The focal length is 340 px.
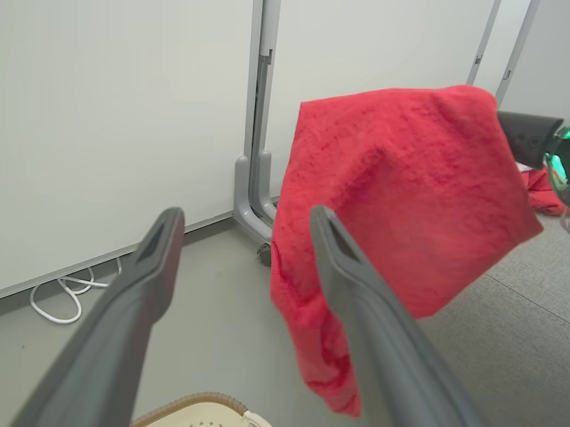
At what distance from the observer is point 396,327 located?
0.213 feet

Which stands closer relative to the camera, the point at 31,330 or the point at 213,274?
the point at 31,330

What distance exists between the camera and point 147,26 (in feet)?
1.87

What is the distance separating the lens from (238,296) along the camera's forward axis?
0.80 meters

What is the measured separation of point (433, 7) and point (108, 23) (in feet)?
3.27

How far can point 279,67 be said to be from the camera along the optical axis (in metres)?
0.81

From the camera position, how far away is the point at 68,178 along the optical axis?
0.61 metres

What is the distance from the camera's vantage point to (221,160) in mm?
841

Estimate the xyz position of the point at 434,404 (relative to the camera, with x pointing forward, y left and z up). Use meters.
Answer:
(0.054, -0.023, -0.029)

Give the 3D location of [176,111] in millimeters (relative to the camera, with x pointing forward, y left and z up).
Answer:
(693, 231, 219)

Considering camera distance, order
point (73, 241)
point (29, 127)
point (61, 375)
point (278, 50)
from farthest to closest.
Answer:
point (278, 50) > point (73, 241) > point (29, 127) > point (61, 375)

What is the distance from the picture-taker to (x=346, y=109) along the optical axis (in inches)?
8.26

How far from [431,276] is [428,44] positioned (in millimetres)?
1208

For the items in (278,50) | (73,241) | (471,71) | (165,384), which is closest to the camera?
(165,384)

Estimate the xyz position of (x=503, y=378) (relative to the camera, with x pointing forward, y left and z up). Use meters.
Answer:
(0.400, -0.246, -0.186)

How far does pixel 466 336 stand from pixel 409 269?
11.88 inches

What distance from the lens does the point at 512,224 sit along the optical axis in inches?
6.43

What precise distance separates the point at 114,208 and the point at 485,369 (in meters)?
0.69

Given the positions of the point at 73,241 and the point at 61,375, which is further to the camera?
the point at 73,241

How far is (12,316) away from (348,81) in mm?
1029

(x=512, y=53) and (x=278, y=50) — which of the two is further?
(x=512, y=53)

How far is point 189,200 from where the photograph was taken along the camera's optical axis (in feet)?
2.73

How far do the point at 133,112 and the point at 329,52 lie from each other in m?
0.55
